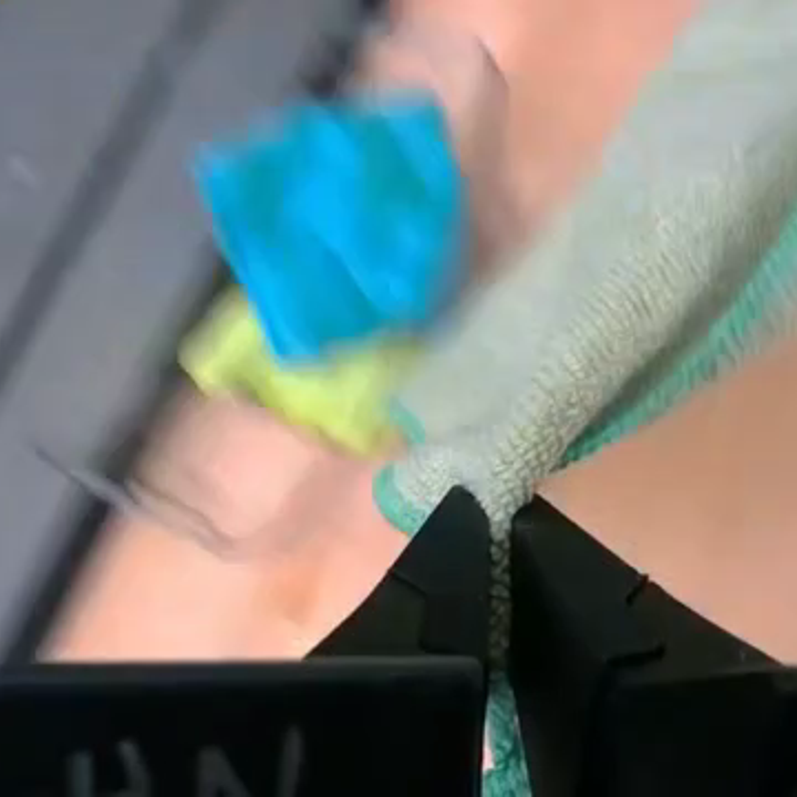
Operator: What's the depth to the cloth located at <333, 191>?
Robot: 376 mm
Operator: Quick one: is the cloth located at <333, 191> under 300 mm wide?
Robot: yes
